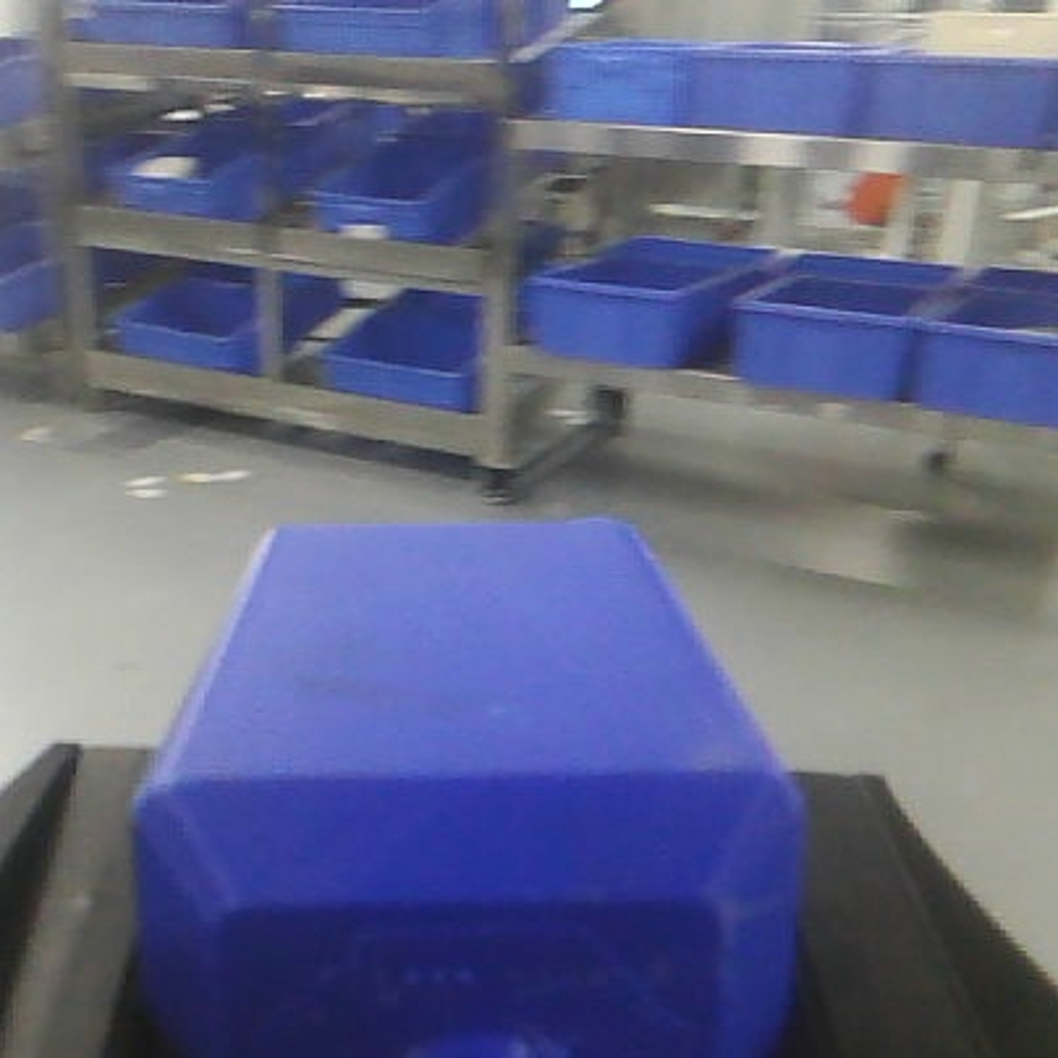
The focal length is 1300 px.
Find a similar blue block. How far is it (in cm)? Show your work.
Pixel: (470, 818)
Endpoints: (137, 889), (797, 889)
Size in the image = 797 - 137 = 660 px
Physical size ≈ 4.5 cm
Depth = focal length × physical size / size in the image = 1300 × 4.5 / 660 = 8.9 cm
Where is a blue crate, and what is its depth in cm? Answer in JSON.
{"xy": [1004, 354], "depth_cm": 224.8}
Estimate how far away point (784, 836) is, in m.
0.089
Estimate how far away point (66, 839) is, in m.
0.103
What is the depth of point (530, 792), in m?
0.088
